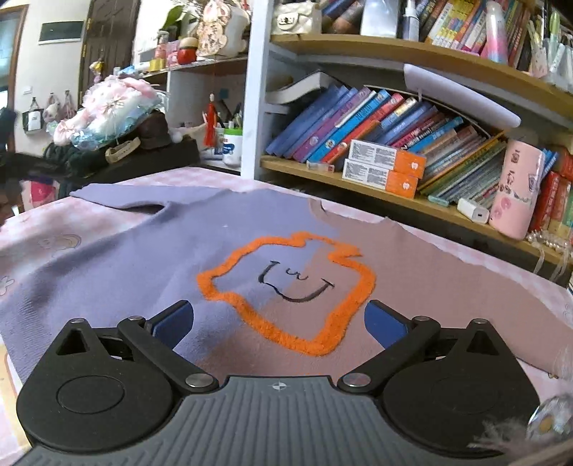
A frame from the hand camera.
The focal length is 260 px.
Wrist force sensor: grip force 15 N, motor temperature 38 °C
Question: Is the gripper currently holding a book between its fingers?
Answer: No, the gripper is not holding a book.

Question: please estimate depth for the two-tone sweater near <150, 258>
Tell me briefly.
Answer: That's 24.7 centimeters.

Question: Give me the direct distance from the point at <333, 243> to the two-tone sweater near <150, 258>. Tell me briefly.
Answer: About 19.7 centimeters.

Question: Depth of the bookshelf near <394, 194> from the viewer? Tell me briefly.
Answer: Roughly 45.0 centimeters.

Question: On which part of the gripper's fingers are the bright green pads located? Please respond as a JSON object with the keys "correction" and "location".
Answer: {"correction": "The pads are blue, not bright green.", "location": "the inner faces of the fingertips"}

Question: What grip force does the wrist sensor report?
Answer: 15 N

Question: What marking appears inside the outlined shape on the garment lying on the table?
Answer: A dark, curved line resembling a smile appears inside the outlined shape.

